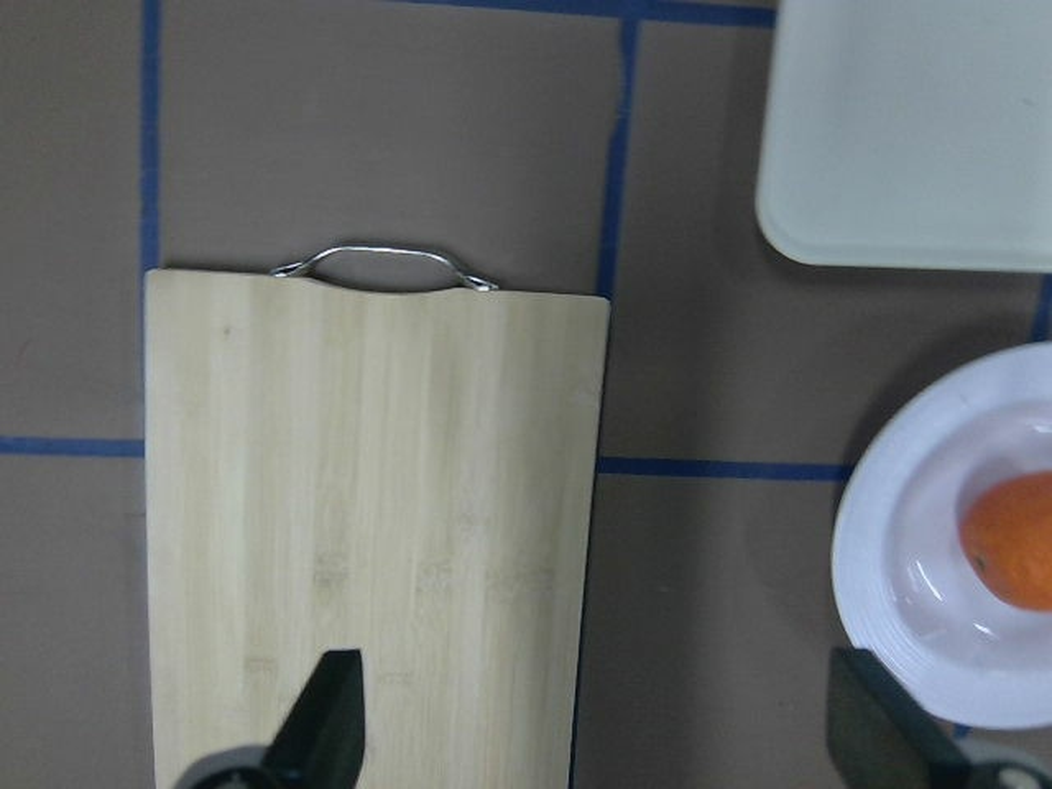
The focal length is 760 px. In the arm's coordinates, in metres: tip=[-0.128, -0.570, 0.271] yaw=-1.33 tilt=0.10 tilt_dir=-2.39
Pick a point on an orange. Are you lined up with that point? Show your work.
Orange: pixel (1006, 530)
Spot straight below the gripper: (530, 411)
Error right in the picture ≈ 0.250 m
Error up in the picture ≈ -0.060 m
Picture right, in the arm's axes = (cos(yaw), sin(yaw)) = (cos(-1.33), sin(-1.33)) = (0.238, -0.971)
Picture up, in the arm's axes = (-sin(yaw), cos(yaw)) = (0.971, 0.238)
Move = error right × picture right + error up × picture up = 0.250 × (0.238, -0.971) + (-0.060) × (0.971, 0.238) = (0.001, -0.257) m
New position = tip + move = (-0.128, -0.570) + (0.001, -0.257) = (-0.127, -0.827) m
Length of the move = √(0.001² + (-0.257)²) = 0.257 m
Lined up (within 0.02 m)? 0.257 ≥ 0.02, so no
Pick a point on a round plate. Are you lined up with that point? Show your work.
Round plate: pixel (970, 656)
Spot straight below the gripper: (530, 411)
Error right in the picture ≈ 0.258 m
Error up in the picture ≈ -0.151 m
Picture right, in the arm's axes = (cos(yaw), sin(yaw)) = (cos(-1.33), sin(-1.33)) = (0.238, -0.971)
Picture up, in the arm's axes = (-sin(yaw), cos(yaw)) = (0.971, 0.238)
Move = error right × picture right + error up × picture up = 0.258 × (0.238, -0.971) + (-0.151) × (0.971, 0.238) = (-0.085, -0.286) m
New position = tip + move = (-0.128, -0.570) + (-0.085, -0.286) = (-0.213, -0.856) m
Length of the move = √((-0.085)² + (-0.286)²) = 0.298 m
Lined up (within 0.02 m)? 0.298 ≥ 0.02, so no
